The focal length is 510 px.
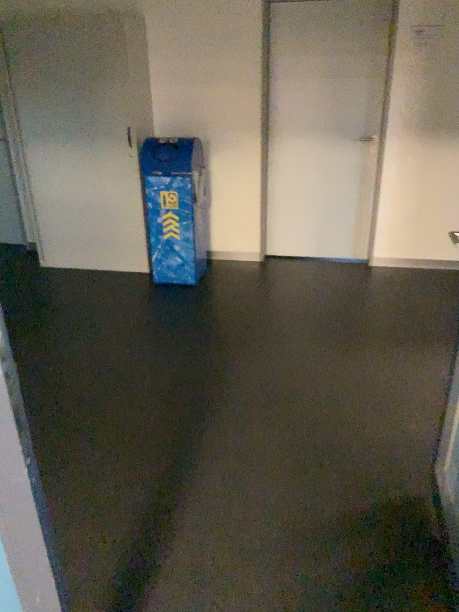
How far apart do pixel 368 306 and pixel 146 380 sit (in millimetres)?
1700

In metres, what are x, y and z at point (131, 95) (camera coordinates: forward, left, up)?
(3.74, 0.71, 1.49)

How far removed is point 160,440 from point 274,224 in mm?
2646

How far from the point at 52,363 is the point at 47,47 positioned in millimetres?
2357

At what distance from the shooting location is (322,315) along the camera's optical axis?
3.47 metres

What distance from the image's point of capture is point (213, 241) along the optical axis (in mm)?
4492

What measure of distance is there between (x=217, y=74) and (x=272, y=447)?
9.71 feet

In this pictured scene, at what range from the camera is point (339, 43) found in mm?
3842

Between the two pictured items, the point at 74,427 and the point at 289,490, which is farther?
the point at 74,427

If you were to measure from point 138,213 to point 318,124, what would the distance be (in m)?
1.61

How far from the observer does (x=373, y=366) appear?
2877 millimetres

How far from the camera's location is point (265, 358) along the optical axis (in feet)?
9.75

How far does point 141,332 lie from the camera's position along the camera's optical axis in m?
3.31

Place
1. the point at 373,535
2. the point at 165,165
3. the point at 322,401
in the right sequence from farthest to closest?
the point at 165,165
the point at 322,401
the point at 373,535

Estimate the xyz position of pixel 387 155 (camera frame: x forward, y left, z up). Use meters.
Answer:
(3.98, -1.23, 1.12)

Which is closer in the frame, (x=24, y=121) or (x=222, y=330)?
(x=222, y=330)

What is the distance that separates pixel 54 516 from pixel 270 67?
349 centimetres

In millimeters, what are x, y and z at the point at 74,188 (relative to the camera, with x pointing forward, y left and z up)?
(4137, 1248, 893)

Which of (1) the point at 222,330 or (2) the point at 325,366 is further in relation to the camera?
(1) the point at 222,330

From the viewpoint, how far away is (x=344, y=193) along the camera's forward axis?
430cm

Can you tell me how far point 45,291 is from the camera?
397cm

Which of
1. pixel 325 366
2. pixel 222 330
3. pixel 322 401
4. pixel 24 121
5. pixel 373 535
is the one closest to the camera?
pixel 373 535

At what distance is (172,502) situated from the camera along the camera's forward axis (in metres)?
1.97
